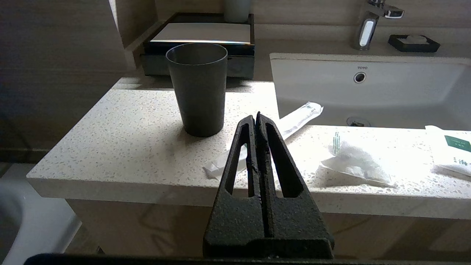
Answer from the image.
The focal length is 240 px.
Query: Does the width of the grey round cup at (206, 76) exceed 15 cm? Answer yes or no.
Result: No
Query: Estimate the physical length of the grey round cup at (206, 76) from the picture. Report lengths in cm. Leave out the unit.
Result: 13.4
Query: From the camera, how far is the grey round cup at (206, 76) (cm)? Leave out the unit.
Result: 29.6
